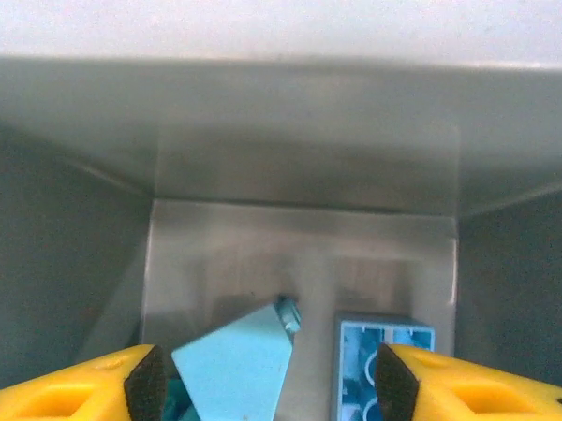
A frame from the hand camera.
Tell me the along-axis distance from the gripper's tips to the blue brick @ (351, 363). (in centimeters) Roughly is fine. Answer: Still 3 centimeters.
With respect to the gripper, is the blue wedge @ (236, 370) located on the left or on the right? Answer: Left, I think.
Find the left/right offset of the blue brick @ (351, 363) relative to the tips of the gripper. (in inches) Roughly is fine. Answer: Close to 1 inch to the right.
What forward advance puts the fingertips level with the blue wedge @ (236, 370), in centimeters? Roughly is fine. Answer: Something like 2 centimeters.
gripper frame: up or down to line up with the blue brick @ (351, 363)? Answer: It's down.
